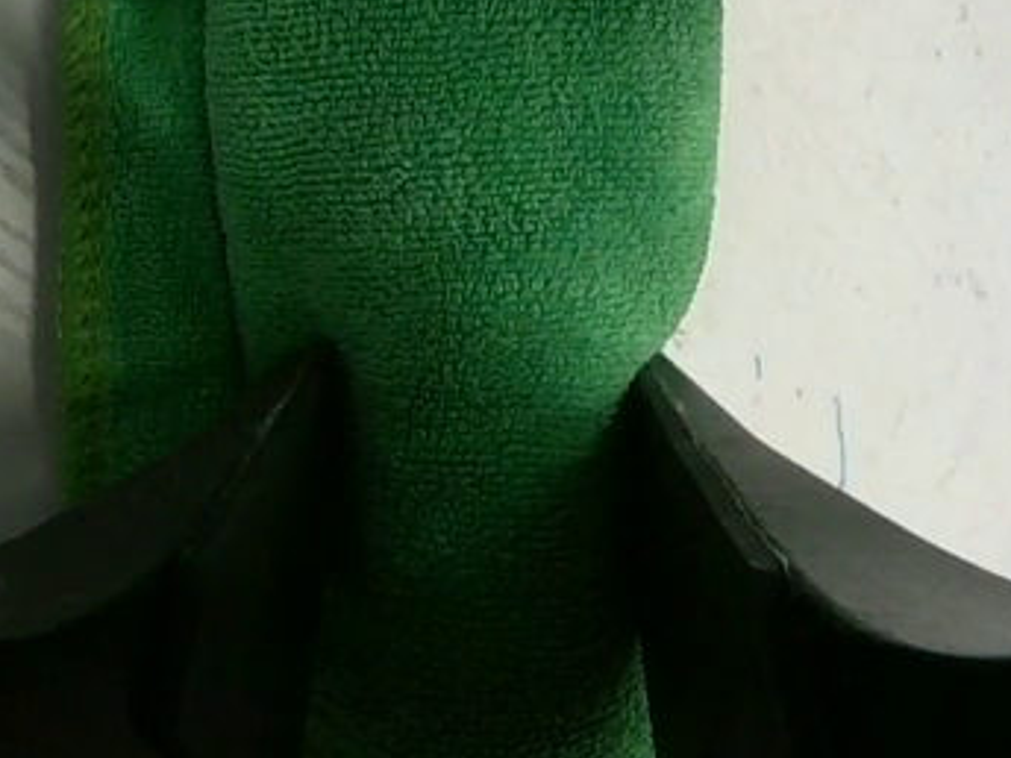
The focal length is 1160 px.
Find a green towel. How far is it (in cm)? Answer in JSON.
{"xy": [392, 13], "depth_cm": 12.4}
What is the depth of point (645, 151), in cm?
13.3
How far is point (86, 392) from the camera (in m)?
0.15
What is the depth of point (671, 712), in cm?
11.0
